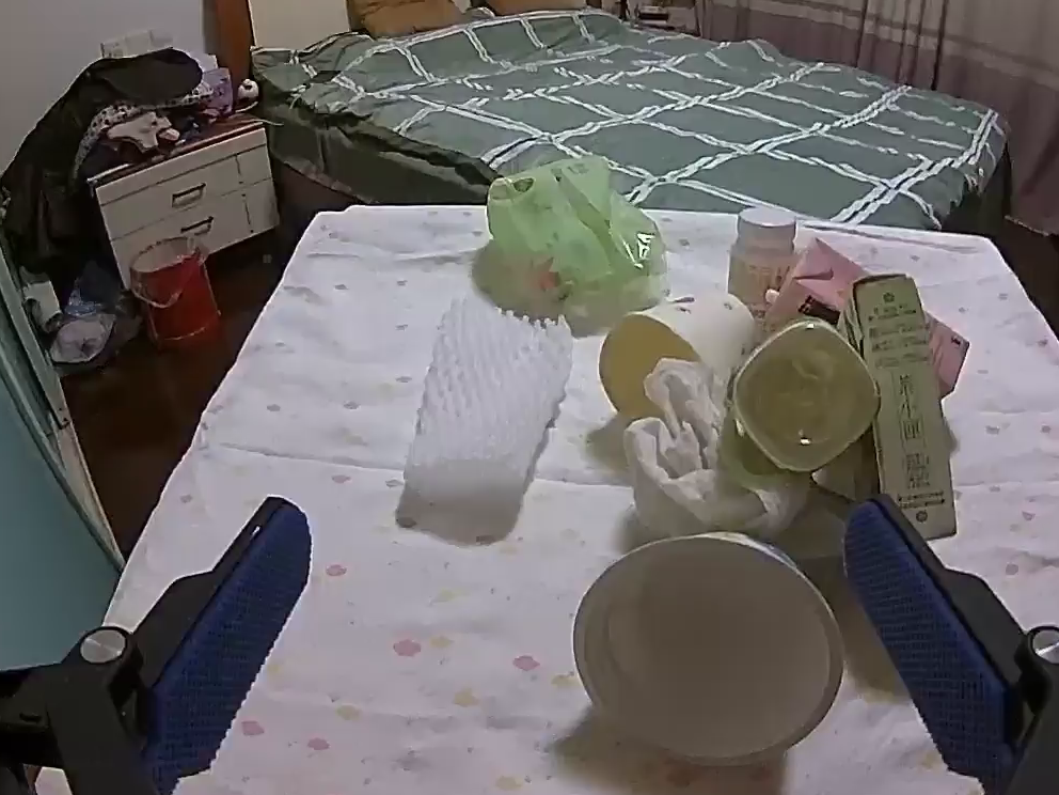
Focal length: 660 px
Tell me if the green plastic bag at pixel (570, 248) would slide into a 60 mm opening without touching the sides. no
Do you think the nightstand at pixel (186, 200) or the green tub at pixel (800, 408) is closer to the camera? Should be the green tub.
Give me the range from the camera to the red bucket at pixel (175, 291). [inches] Its depth is about 63 in.
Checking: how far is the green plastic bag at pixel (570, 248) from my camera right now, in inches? It's roughly 18 in from the lens.
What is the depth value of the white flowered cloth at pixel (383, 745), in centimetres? That's 21 cm.
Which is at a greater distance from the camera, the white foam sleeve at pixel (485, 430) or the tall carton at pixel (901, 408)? The white foam sleeve, by depth.
